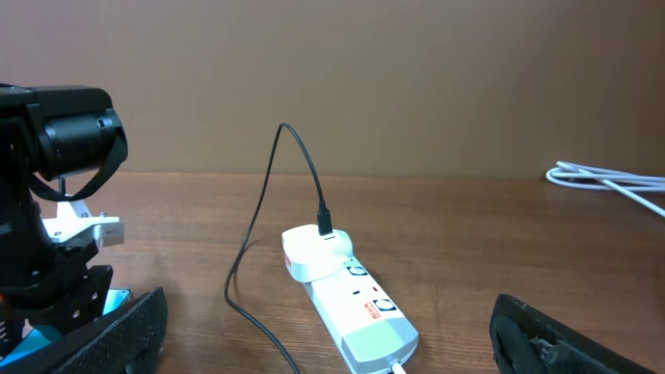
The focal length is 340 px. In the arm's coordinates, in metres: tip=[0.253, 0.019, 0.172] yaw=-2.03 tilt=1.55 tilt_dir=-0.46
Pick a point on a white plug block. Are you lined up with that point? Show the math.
White plug block: pixel (317, 254)
Where the gripper would land if it went straight down: below the image
Gap right in the image ≈ -0.017 m
Gap up in the image ≈ 0.204 m
Image right, in the arm's axes = (cos(yaw), sin(yaw)) = (cos(-2.03), sin(-2.03)) = (-0.443, -0.896)
Image up, in the arm's axes = (-sin(yaw), cos(yaw)) = (0.896, -0.443)
Move = gap right × image right + gap up × image up = -0.017 × (-0.443, -0.896) + 0.204 × (0.896, -0.443) = (0.190, -0.075) m
Target = tip + move = (0.253, 0.019) + (0.190, -0.075) = (0.443, -0.056) m
Distance to move = √(0.190² + (-0.075)²) = 0.204 m
Lined up (within 0.02 m)? 0.204 ≥ 0.02, so no
